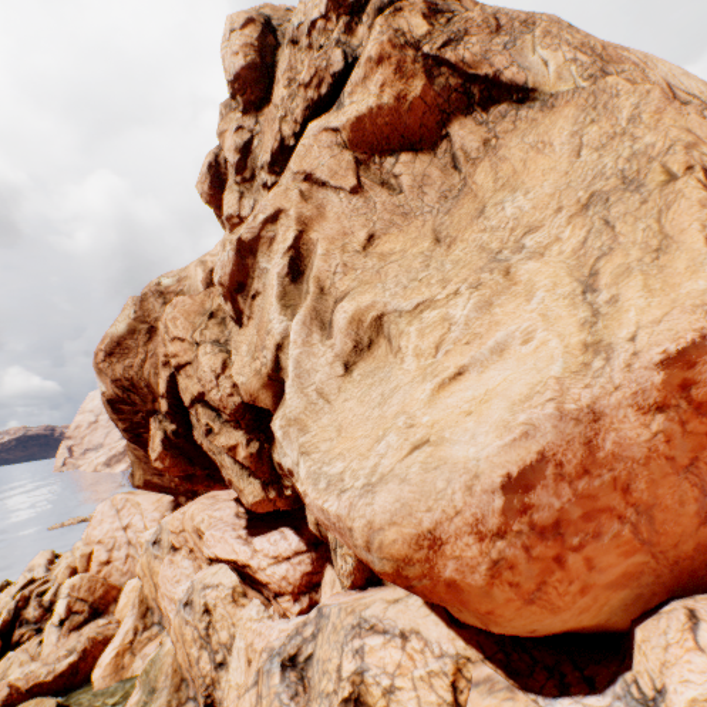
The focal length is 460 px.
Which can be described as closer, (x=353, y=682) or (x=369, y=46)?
(x=353, y=682)

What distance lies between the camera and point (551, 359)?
311 inches

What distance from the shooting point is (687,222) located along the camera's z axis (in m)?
8.65

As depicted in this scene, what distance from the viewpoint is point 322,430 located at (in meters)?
8.73

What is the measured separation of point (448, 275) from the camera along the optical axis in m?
10.3

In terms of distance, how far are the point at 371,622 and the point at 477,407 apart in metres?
5.50

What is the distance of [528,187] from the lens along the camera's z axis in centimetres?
1183

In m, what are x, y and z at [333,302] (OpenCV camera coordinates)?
(-0.49, -1.22, 11.05)

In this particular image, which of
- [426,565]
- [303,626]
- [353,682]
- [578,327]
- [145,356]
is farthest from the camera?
[145,356]

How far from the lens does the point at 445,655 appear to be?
8.69m

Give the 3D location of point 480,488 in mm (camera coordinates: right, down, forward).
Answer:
(1857, 1999, 6694)

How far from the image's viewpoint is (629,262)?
28.1 feet

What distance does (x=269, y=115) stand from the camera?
17.3 m

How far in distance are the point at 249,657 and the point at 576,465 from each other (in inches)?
452

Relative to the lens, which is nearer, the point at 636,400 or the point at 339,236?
the point at 636,400

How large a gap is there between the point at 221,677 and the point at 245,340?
16.8 meters

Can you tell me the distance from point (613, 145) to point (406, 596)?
12125 mm

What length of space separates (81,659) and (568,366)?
36.8 meters

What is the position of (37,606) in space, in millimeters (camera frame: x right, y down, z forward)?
(-25795, 20707, 35830)

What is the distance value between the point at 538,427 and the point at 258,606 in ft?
60.6

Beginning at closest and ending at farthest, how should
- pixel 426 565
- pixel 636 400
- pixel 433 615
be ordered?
pixel 426 565 < pixel 636 400 < pixel 433 615

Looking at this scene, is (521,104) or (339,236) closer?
(339,236)

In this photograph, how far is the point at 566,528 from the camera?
7.02 meters
